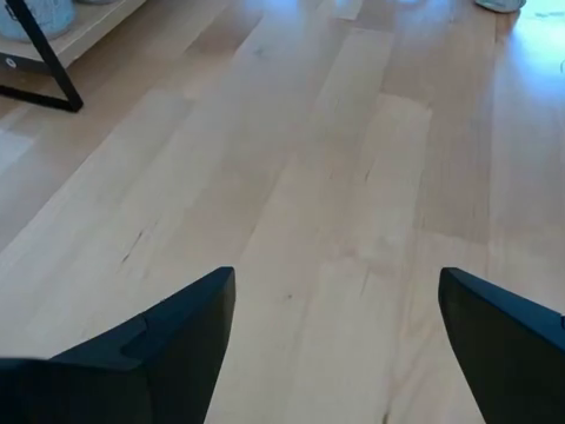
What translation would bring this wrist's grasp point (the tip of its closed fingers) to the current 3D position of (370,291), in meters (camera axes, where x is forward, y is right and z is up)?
(0.103, 0.034, -0.025)

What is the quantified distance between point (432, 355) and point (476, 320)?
121 millimetres

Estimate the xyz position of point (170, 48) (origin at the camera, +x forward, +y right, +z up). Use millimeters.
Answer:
(366, -106, 154)

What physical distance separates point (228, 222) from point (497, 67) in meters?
0.284

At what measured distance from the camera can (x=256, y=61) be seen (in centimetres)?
34.9

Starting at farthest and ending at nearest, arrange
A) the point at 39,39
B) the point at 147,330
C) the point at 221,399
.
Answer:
the point at 39,39 > the point at 221,399 > the point at 147,330

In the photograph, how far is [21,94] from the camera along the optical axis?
1.069ft

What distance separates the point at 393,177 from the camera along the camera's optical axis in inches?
10.33

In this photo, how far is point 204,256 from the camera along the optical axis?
0.753 feet

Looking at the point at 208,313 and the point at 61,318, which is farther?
the point at 61,318

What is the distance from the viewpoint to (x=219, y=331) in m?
0.091

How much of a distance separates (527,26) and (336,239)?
0.337 meters

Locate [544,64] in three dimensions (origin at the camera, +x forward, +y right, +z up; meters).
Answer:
(0.339, 0.242, 0.137)

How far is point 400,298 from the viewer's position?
0.685ft

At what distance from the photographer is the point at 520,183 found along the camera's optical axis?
256mm

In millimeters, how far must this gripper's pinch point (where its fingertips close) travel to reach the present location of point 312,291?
107

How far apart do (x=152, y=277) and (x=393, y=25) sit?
1.108ft

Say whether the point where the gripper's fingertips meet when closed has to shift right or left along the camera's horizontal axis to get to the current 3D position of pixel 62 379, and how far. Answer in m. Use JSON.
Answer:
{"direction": "left", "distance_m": 0.039}

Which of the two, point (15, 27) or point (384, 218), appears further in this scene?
point (15, 27)

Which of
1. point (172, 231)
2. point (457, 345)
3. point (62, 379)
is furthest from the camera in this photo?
point (172, 231)

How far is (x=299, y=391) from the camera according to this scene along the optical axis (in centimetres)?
18.3

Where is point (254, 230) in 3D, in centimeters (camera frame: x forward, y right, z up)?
(23.9, -1.7, -1.1)

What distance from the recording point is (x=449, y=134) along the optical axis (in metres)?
0.286

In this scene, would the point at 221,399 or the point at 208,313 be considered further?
the point at 221,399

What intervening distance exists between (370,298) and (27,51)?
0.295 meters

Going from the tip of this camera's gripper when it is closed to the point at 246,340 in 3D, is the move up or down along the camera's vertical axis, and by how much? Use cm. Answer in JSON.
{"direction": "down", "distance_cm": 4.7}

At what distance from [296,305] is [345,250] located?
0.151ft
